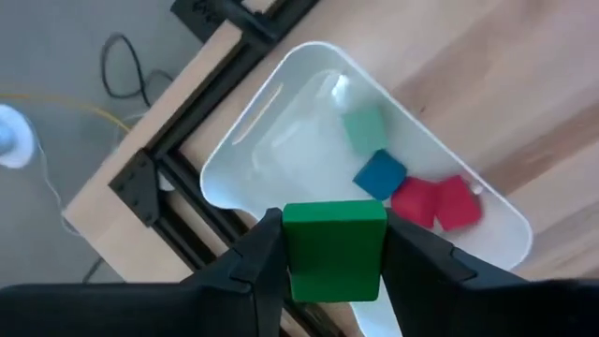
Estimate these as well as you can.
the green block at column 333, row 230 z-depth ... 87 millimetres
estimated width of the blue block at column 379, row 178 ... 33 millimetres
